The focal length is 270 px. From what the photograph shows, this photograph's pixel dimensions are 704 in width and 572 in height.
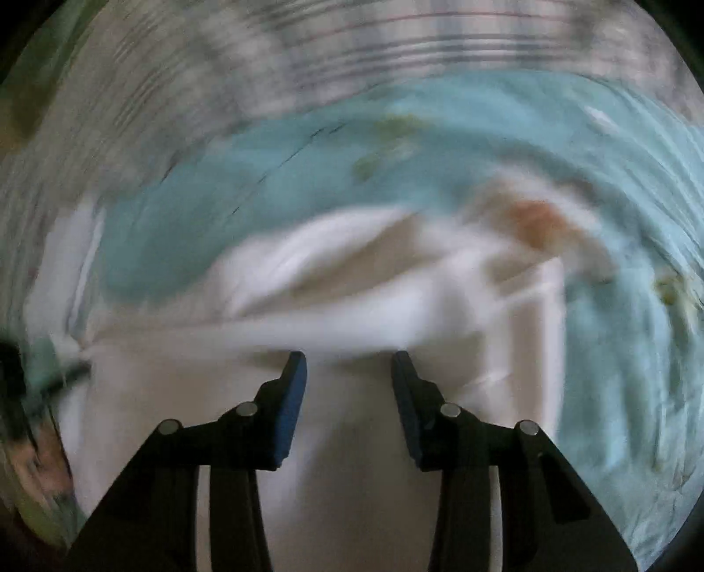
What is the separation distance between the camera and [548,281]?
0.11 meters

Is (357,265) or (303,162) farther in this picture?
(303,162)

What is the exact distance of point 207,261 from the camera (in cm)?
21.7

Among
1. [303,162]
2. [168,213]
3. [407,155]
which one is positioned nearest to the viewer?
[407,155]

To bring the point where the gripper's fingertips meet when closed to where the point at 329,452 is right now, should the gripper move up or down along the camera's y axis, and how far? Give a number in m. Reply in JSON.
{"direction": "down", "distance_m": 0.048}

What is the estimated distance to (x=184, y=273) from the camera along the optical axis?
0.726 ft

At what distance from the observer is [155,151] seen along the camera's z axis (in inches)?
12.44

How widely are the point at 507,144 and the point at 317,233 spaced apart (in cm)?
15.2

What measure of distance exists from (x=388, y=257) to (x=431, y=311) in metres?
0.04

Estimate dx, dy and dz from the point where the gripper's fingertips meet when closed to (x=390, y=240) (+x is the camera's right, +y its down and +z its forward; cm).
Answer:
(2.3, -6.6, 2.7)

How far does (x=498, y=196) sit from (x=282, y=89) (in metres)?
0.25

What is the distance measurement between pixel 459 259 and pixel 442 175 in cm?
6.7

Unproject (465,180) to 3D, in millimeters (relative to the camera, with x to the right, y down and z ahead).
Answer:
(76, -72, 154)

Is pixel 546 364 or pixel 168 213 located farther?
pixel 168 213

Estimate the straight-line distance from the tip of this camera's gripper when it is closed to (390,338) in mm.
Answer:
24

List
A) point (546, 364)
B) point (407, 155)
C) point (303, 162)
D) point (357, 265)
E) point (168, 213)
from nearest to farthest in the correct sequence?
point (546, 364) → point (357, 265) → point (407, 155) → point (303, 162) → point (168, 213)

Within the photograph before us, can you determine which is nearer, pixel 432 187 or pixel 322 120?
pixel 432 187

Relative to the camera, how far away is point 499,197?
140 millimetres

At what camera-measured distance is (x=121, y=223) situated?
0.35m

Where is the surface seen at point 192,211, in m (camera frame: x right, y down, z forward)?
(-0.178, -0.090, 0.262)

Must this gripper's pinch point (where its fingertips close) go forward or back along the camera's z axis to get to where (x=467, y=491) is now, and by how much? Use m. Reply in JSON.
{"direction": "back", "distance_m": 0.081}

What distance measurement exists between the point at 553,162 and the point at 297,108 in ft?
0.84

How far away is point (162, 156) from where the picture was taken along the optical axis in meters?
0.33

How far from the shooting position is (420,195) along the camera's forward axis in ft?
0.55

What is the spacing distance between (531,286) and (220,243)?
0.24 meters

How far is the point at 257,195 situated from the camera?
23.1cm

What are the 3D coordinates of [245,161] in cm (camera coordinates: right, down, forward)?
(-11.1, -13.9, 25.2)
